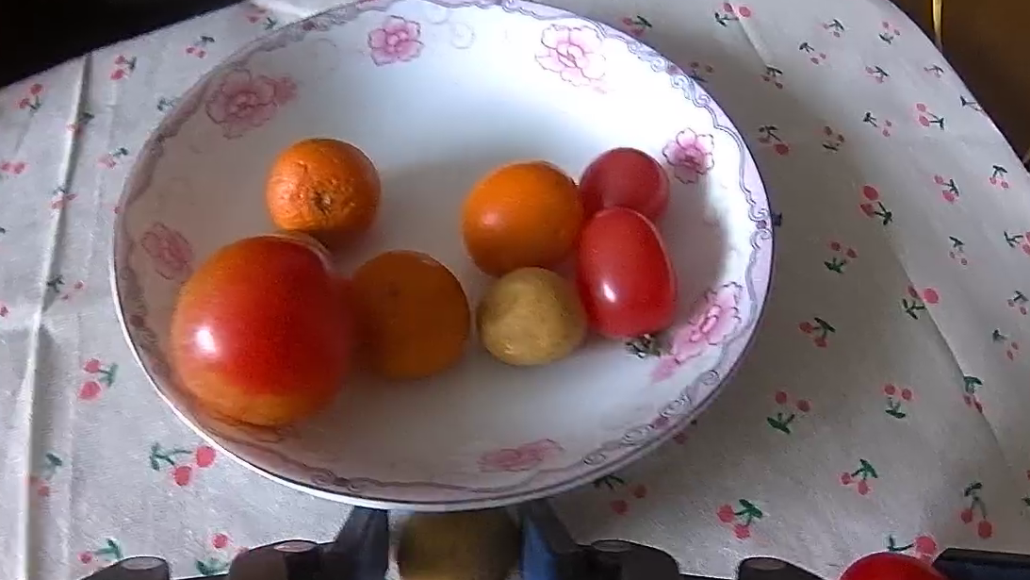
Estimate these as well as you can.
<question>Edge to edge, how wide is the small tan fruit at x=533, y=317?</question>
<answer>Roughly 2.7 cm</answer>
<question>Estimate the distance from the camera to the white flowered plate.</question>
<answer>Roughly 23.7 cm</answer>
<question>What is the distance between the brownish fruit at x=457, y=560 and the small tan fruit at x=533, y=317, measured point to point?</question>
<answer>Roughly 6.1 cm</answer>
<question>Which of the large tomato or the small tan fruit at x=533, y=317 is the shorter distance from the camera?</question>
<answer>The large tomato</answer>
<question>Tell me how far into the scene the brownish fruit at x=457, y=560 sits, measured from the camera.</question>
<answer>Roughly 14.3 cm</answer>
